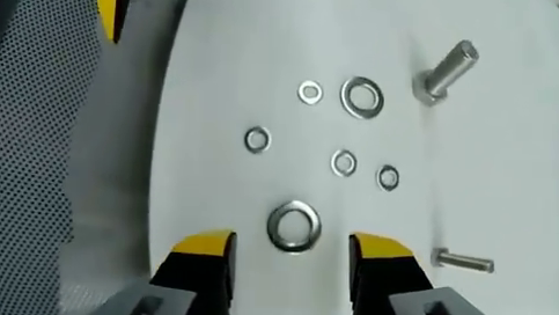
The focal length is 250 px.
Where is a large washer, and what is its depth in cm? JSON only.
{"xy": [294, 226], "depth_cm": 15.6}
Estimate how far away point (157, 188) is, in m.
0.16
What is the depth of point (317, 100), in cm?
18.6
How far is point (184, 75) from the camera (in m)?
0.19
